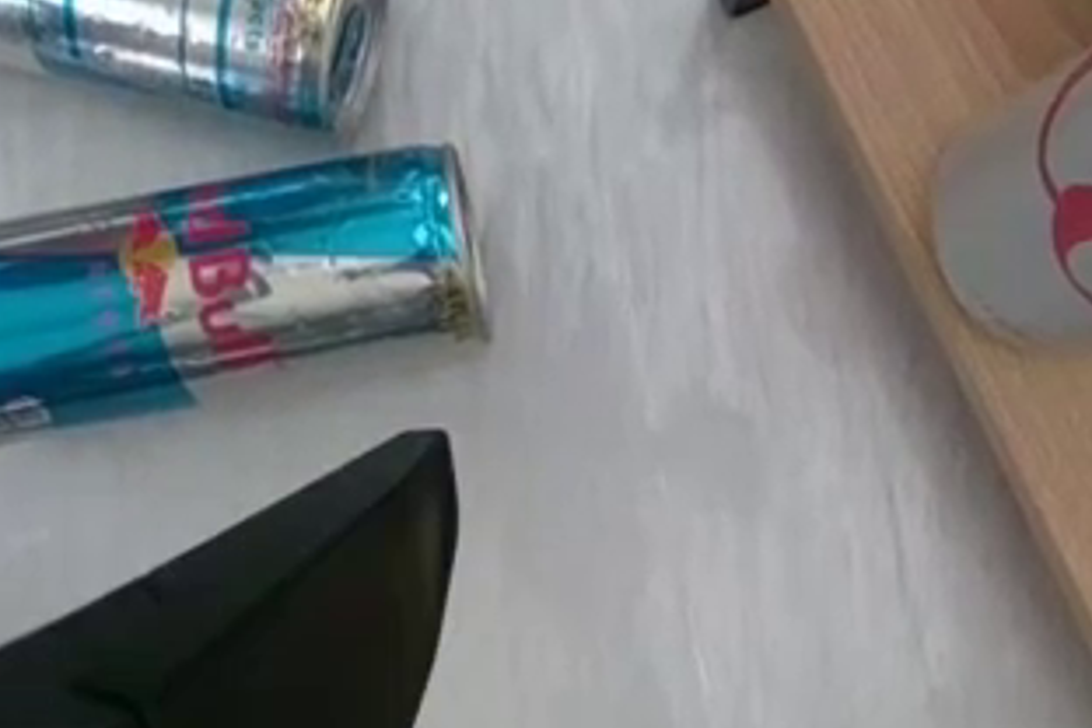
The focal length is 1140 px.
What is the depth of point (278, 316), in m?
0.260
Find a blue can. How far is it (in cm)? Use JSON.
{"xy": [47, 323], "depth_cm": 25.1}
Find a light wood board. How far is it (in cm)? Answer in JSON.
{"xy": [943, 1], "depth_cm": 28.5}
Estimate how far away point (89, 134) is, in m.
0.301
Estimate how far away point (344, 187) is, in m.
0.263
